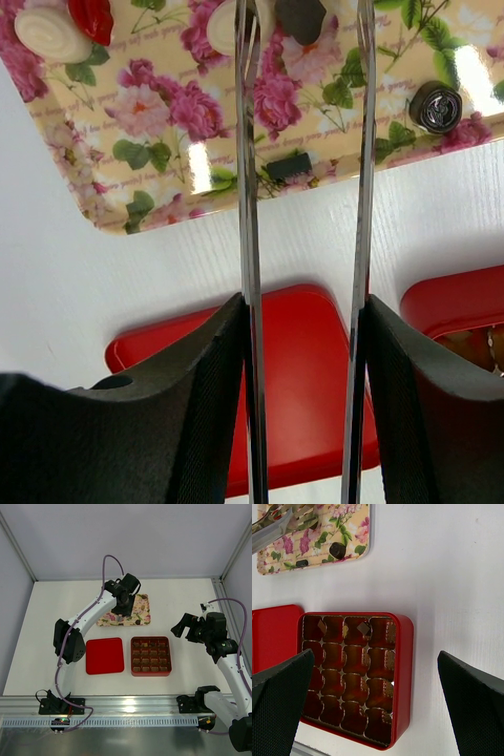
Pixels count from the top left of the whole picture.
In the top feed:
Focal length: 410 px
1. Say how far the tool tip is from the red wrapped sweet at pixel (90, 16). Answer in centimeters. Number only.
19.6
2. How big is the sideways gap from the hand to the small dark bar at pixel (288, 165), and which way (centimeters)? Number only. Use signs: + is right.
-1.1
